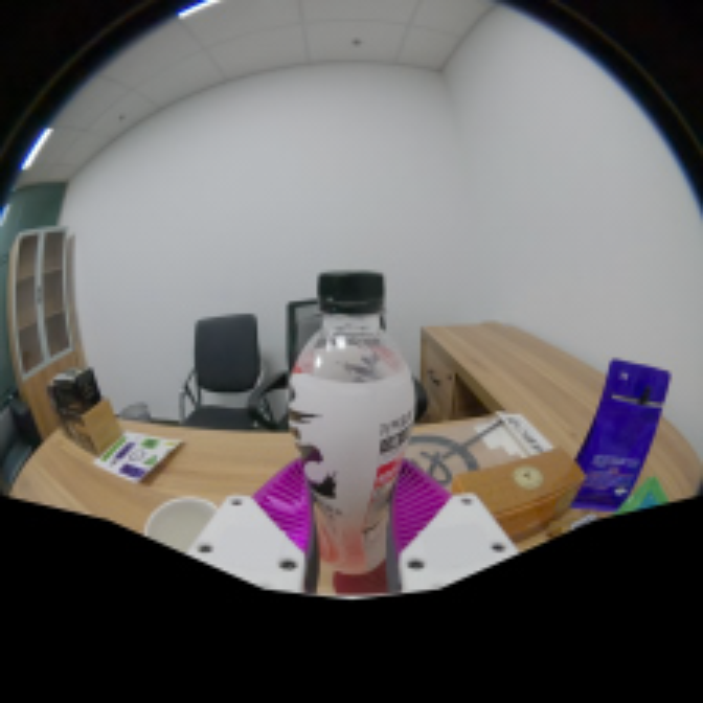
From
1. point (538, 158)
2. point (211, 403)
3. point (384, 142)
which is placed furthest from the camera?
point (211, 403)

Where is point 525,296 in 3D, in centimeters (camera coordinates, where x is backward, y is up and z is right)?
(-102.1, 23.9, 76.7)

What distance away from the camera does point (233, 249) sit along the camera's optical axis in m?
1.399

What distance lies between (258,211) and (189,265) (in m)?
0.536

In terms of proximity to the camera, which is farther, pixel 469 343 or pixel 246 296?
pixel 246 296

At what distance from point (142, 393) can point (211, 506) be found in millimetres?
2061

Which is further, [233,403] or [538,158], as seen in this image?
[233,403]

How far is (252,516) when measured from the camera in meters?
0.083

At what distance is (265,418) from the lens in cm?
95.3

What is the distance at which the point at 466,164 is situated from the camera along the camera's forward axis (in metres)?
1.273

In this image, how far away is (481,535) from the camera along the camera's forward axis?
6.8 cm

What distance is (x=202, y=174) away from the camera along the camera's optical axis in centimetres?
124.6

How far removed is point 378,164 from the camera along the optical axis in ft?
4.227

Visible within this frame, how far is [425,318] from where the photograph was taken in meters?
1.543

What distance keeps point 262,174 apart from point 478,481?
168.5 centimetres

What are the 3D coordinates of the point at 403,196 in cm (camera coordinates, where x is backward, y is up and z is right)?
(-134.5, 86.3, 28.7)

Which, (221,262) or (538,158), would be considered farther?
(221,262)

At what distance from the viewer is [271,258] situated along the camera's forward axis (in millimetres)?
1425

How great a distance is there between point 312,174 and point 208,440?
1.439 meters

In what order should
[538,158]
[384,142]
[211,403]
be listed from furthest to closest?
[211,403] > [384,142] > [538,158]

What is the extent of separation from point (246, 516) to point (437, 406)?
1.000 m

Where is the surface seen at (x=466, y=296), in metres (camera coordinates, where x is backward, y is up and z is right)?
(-1.510, 0.320, 0.675)

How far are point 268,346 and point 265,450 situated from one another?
1.208 m
